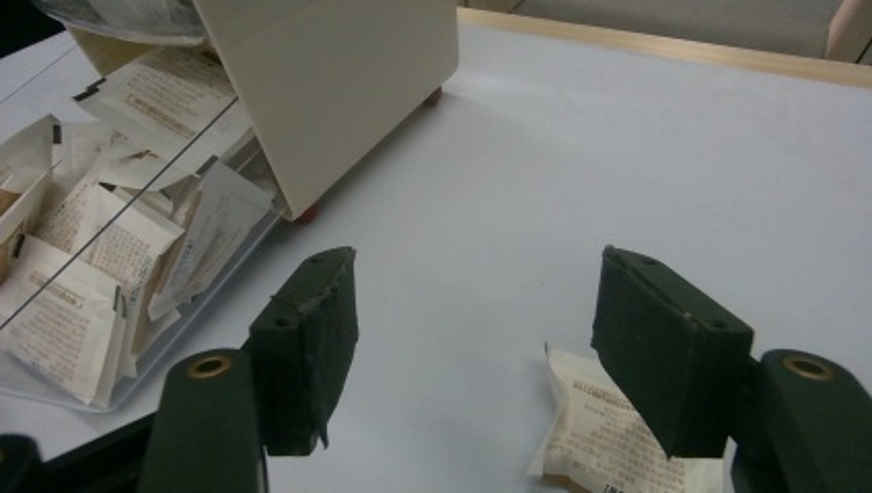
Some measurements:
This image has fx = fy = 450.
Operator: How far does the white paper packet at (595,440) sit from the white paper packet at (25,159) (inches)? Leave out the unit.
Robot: 10.6
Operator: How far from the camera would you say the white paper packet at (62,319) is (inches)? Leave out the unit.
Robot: 6.6
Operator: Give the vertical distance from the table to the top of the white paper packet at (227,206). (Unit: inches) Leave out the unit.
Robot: 2.3
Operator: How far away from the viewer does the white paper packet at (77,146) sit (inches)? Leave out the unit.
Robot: 8.2
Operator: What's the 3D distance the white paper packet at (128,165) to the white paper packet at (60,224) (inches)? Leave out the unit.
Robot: 1.8
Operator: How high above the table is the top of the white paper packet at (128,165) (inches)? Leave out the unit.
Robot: 3.0
